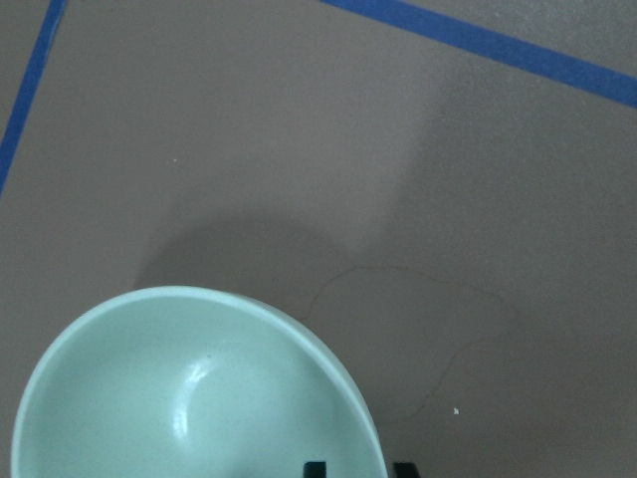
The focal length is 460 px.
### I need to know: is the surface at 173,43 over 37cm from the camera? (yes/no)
no

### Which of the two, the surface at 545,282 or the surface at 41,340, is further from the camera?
surface at 41,340

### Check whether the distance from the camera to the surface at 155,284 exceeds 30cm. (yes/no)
no

